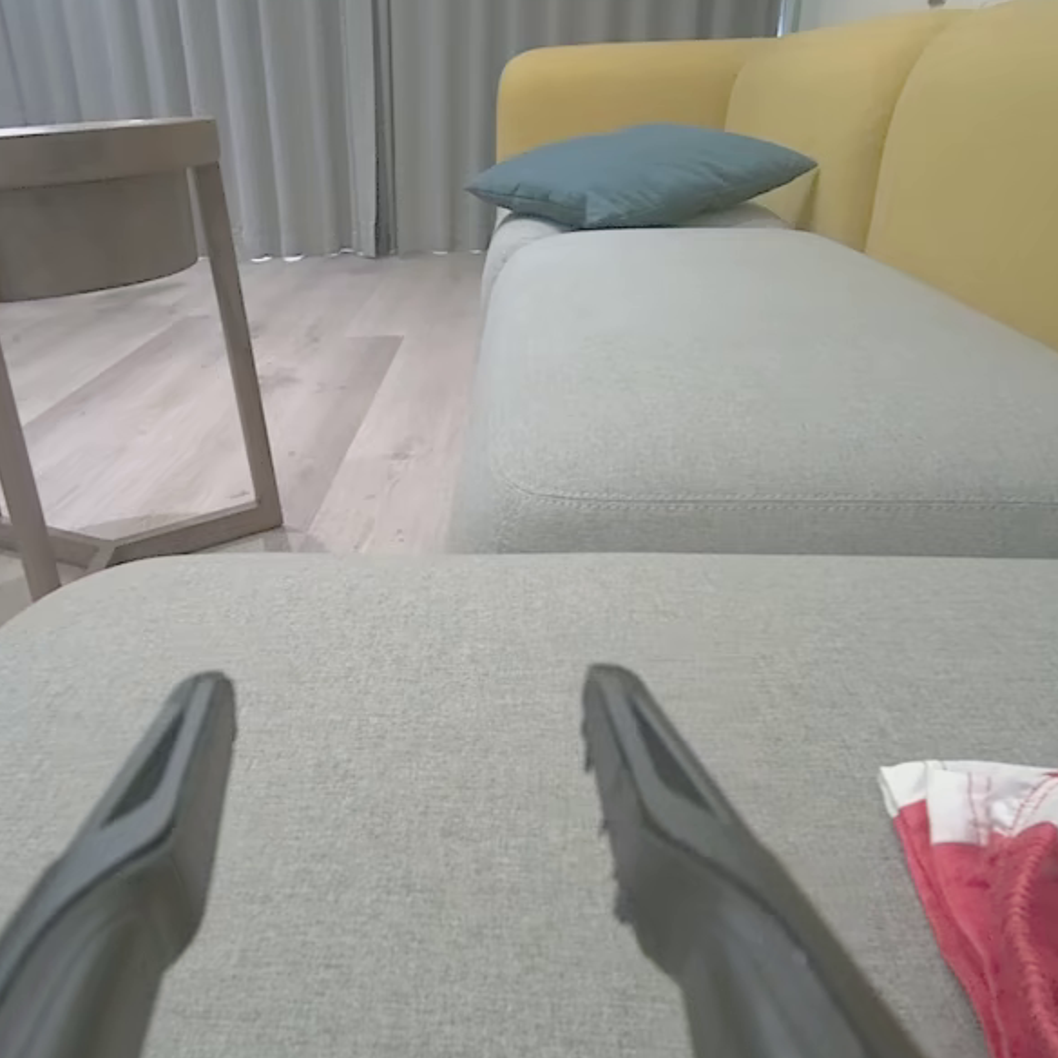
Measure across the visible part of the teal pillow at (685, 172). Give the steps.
Real size ≈ 65.6 cm
Edge pixels: (468, 186), (813, 165)
Size in pixels = √((813 − 468)² + (186 − 165)²) = 346 px
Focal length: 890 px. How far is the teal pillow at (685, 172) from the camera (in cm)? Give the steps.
Depth = focal length × real size / size in pixels = 890 × 65.6 / 346 = 168.7 cm
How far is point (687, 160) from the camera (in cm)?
158.5
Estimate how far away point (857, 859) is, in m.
0.257
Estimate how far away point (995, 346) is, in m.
0.790
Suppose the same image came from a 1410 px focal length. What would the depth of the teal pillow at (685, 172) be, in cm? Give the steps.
Depth = focal length × real size / size in pixels = 1410 × 65.6 / 346 = 267.3 cm
